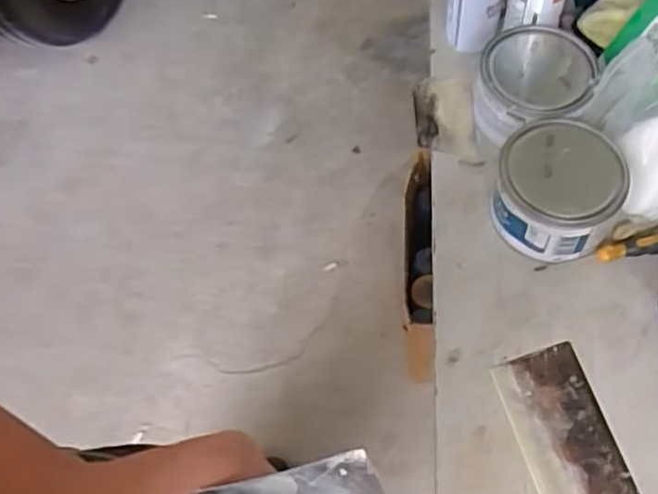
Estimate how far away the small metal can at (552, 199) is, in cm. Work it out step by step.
Edge pixels: (560, 117), (560, 263)
Physical span ~ 15.4 cm
Apparent span = 263 - 117 = 146 px
Focal length ~ 710 px
Depth = focal length * physical span / apparent span = 710 * 15.4 / 146 = 74.9 cm
